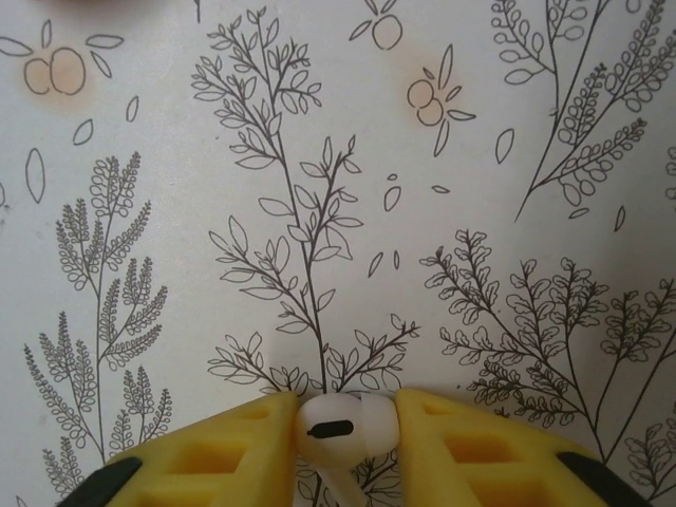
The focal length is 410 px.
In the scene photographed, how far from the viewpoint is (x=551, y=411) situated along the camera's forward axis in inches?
3.58

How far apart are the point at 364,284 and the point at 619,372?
0.058m

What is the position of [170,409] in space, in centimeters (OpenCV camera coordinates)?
(-4.1, 3.7, 9.8)

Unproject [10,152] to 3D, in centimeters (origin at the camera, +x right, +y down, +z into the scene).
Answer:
(-7.1, -2.1, 8.7)

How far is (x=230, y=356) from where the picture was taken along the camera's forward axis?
94 millimetres

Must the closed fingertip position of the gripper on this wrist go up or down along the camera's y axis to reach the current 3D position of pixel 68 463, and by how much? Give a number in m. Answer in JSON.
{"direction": "down", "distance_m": 0.018}

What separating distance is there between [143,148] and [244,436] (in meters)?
0.060

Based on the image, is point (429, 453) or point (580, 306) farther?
point (580, 306)

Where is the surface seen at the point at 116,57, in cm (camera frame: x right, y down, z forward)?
(-4.5, -3.9, 8.1)

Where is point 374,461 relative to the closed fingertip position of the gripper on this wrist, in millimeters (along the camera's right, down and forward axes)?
(7, 14, 4)

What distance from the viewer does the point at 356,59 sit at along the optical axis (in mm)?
78

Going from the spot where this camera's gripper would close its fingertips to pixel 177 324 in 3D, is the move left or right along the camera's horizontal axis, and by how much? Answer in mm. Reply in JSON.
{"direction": "left", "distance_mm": 38}

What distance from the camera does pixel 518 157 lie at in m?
0.079

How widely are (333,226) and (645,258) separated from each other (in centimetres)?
6.3

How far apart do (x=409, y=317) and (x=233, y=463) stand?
4.4cm

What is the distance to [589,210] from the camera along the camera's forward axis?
8.1 centimetres

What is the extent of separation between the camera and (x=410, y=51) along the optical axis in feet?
0.251

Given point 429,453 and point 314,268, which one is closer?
point 429,453

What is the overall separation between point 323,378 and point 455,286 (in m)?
0.036

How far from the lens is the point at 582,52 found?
0.244 feet

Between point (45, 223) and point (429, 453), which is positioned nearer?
point (429, 453)

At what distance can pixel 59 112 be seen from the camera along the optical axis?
3.31 inches

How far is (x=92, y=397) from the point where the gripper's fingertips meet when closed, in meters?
0.062

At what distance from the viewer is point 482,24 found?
7.5 cm
